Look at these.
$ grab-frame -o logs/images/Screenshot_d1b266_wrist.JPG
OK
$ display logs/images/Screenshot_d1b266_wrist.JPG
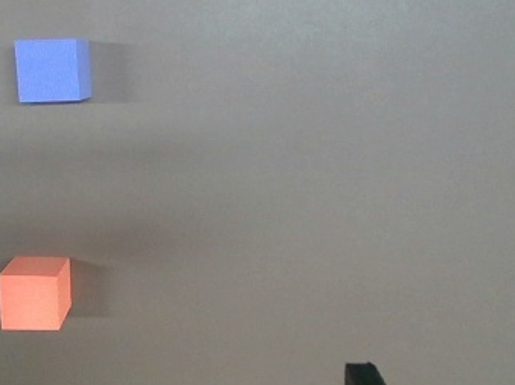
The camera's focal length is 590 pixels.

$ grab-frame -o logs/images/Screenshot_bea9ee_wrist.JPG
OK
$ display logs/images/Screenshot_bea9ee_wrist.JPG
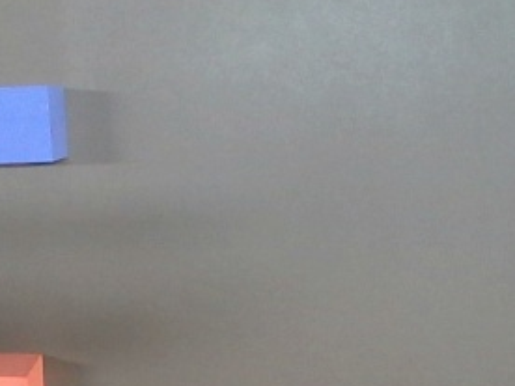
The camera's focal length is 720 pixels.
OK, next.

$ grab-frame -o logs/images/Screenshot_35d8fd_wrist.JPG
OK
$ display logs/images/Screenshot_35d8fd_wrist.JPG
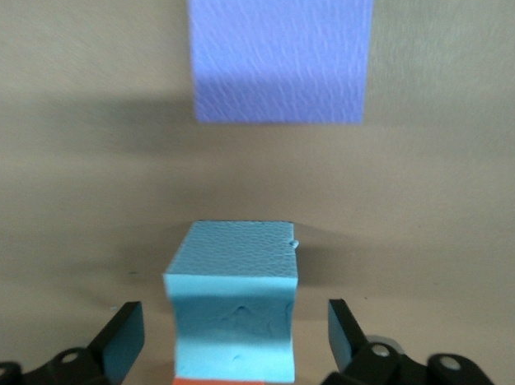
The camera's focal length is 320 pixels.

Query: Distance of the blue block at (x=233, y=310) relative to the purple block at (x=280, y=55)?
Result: 109 millimeters
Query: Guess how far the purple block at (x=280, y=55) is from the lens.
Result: 123 millimeters
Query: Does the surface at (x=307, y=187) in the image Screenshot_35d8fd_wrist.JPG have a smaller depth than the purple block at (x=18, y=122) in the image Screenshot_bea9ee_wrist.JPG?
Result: yes
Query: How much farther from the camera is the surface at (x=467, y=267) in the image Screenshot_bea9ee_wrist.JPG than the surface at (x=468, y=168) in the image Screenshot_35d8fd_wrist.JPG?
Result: 485 millimeters
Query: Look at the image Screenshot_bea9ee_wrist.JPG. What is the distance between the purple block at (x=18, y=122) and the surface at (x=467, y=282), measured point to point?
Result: 414 millimeters
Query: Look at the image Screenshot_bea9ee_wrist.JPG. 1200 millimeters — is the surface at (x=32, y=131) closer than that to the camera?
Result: yes
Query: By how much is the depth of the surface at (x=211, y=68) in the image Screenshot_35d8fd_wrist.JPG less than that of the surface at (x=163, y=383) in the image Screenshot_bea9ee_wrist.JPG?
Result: 535 millimeters
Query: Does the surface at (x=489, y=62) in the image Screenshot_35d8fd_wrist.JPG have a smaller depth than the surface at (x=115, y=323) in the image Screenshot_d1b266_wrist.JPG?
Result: yes
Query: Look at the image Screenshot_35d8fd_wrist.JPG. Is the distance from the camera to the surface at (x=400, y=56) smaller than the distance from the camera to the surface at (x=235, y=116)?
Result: no
